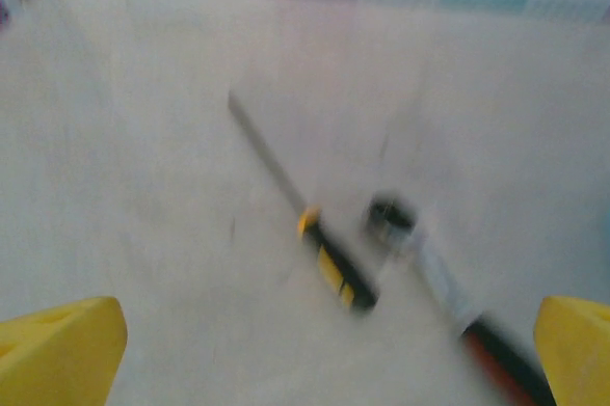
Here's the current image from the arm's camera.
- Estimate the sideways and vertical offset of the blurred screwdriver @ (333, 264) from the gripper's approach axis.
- right: 3 mm, then down: 65 mm
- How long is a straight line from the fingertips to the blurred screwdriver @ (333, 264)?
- 119 mm
